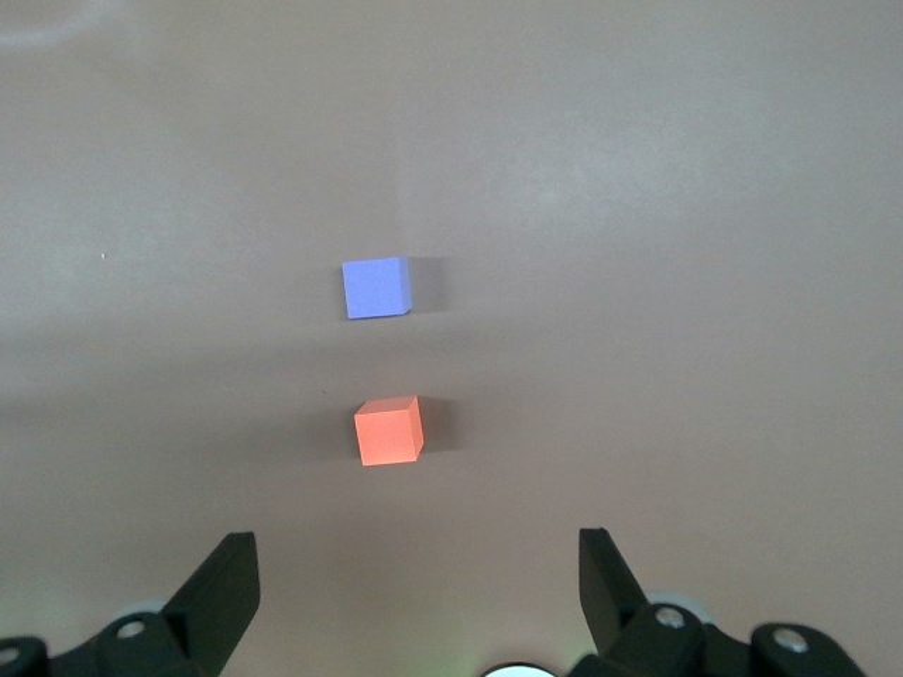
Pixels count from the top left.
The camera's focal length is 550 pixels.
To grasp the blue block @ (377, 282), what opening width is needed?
approx. 67 mm
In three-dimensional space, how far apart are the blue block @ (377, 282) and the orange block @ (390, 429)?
approx. 160 mm
